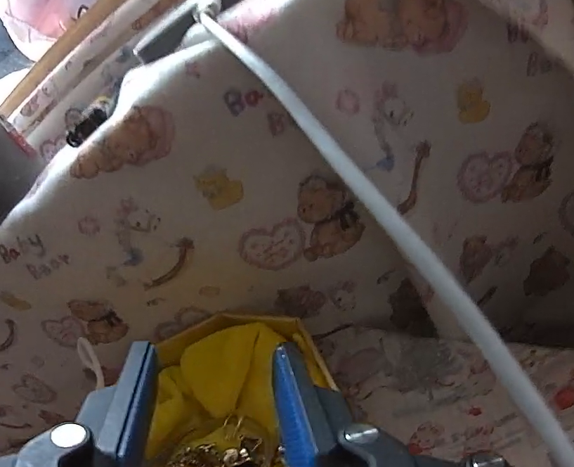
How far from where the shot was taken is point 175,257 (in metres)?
0.179

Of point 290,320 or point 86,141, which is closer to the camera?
point 86,141

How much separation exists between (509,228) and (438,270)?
0.469 feet

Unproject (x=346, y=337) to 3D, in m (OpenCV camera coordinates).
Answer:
(0.031, 0.051, 0.210)

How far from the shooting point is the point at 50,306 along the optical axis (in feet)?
0.653

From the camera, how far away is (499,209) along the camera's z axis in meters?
0.182

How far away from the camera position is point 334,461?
0.248ft

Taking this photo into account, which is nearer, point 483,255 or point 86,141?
point 86,141

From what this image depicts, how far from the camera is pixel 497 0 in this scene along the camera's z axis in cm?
10.4

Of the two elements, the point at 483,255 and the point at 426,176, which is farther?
the point at 483,255

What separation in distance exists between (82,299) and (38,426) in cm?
17.1

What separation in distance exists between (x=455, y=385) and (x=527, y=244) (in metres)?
0.081

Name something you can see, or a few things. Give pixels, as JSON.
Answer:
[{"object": "white cable", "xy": [429, 260]}]

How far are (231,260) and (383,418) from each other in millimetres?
95

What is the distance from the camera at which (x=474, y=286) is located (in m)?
0.200

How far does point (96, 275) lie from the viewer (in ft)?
0.601

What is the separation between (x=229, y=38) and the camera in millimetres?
114

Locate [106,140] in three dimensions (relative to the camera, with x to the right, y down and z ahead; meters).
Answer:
(-0.068, -0.036, 0.152)
